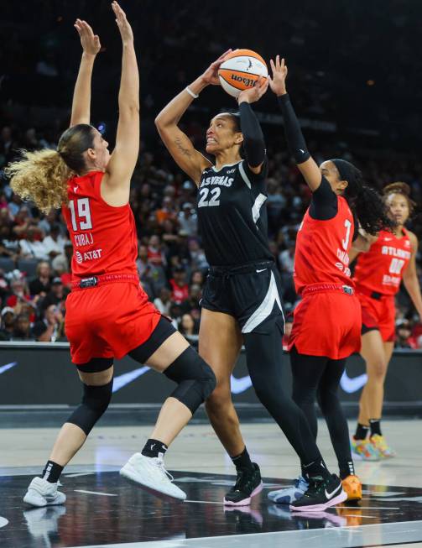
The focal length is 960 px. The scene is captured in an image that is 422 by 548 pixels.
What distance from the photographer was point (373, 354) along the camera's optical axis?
28.6 feet

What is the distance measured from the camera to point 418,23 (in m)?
25.3

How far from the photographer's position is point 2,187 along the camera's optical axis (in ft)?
58.9

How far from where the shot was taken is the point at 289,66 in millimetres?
26219

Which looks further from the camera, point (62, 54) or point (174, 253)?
point (62, 54)

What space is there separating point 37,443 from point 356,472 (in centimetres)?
378

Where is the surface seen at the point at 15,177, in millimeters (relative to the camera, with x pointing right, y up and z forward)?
(-1123, 554, 5531)

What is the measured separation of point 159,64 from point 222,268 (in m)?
17.9

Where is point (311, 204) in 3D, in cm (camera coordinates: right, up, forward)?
(64, 44, 614)

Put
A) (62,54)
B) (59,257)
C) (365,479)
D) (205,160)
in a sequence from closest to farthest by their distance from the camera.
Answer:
(205,160) → (365,479) → (59,257) → (62,54)

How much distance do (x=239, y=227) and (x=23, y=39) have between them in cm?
1721

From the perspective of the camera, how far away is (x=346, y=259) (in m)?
6.27

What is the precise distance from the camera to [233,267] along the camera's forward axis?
5.73m

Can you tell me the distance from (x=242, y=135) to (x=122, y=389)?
727cm

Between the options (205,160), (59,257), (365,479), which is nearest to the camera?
(205,160)

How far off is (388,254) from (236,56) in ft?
11.7

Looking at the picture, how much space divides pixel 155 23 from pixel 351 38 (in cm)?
689

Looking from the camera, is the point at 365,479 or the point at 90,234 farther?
the point at 365,479

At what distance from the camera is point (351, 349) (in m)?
6.21

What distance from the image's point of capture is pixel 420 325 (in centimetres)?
1853

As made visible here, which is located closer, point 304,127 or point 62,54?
point 62,54

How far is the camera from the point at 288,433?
217 inches

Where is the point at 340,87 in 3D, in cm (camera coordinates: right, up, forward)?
(374, 539, 2789)
